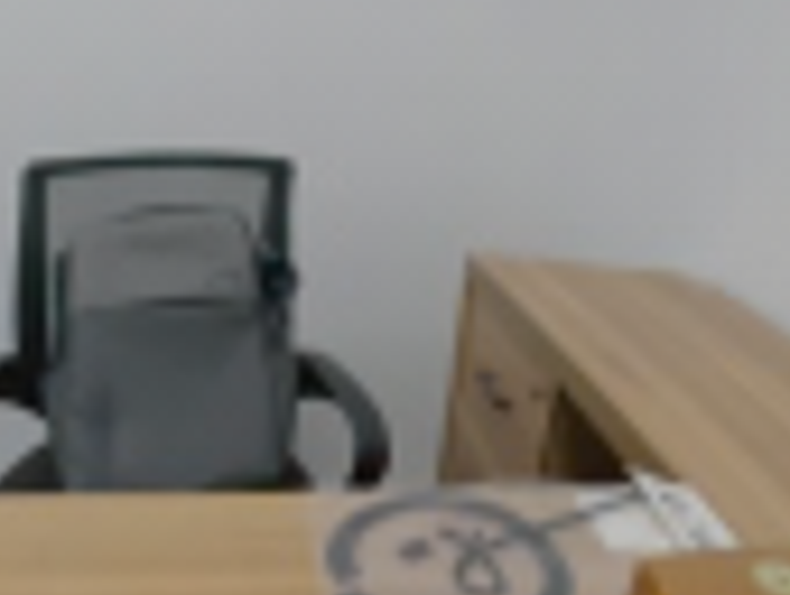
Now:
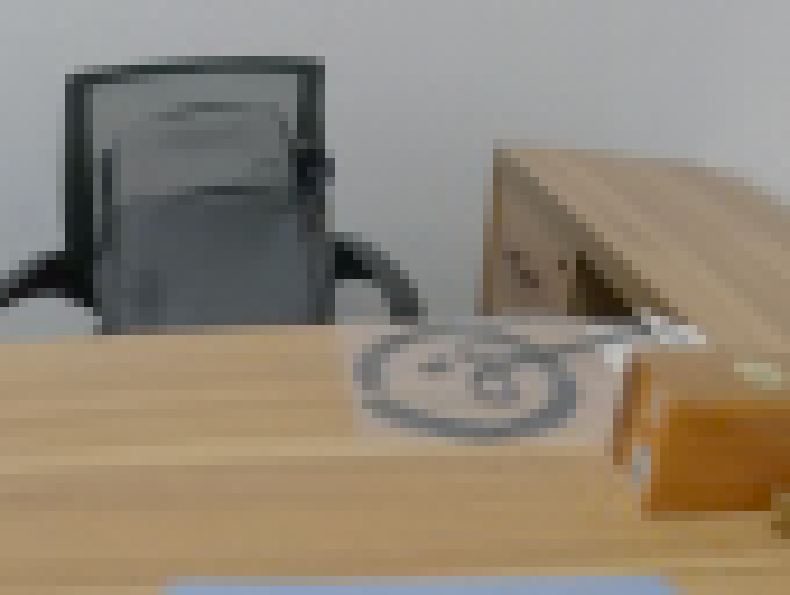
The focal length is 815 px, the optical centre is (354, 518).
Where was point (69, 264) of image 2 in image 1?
[20, 370]
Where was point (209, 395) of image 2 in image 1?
[162, 584]
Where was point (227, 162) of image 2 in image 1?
[188, 272]
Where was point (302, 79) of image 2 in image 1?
[270, 180]
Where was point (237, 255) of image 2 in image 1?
[195, 375]
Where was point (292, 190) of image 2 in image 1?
[255, 303]
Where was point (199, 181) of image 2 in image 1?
[158, 292]
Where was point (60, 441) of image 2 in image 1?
out of view
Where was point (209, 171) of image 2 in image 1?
[168, 282]
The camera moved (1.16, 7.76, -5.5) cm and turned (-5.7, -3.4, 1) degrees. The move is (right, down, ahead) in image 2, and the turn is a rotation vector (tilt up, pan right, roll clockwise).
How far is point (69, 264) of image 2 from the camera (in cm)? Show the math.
Same point in image 1: (20, 370)
Lens distortion: too large to triangulate
Estimated depth ≈ 119.4 cm
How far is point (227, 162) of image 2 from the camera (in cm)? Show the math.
Same point in image 1: (188, 272)
Lens distortion: too large to triangulate
Estimated depth ≈ 109.4 cm
